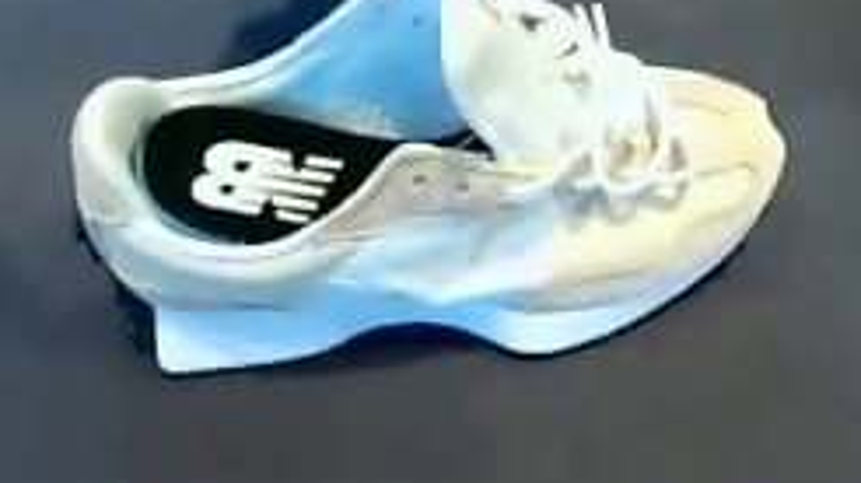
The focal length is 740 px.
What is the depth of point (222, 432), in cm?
29.2
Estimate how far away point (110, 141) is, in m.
0.216
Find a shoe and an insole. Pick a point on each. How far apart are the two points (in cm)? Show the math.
Shoe: pixel (449, 159), depth ≈ 21.6 cm
Insole: pixel (239, 176), depth ≈ 25.5 cm
Difference across the image ≈ 7.4 cm
Depth difference = 25.5 − 21.6 = 3.9 cm
Straight-line distance = √(difference across the image² + depth difference²) = √(7.4² + 3.9²) = 8.4 cm
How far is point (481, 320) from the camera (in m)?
0.291
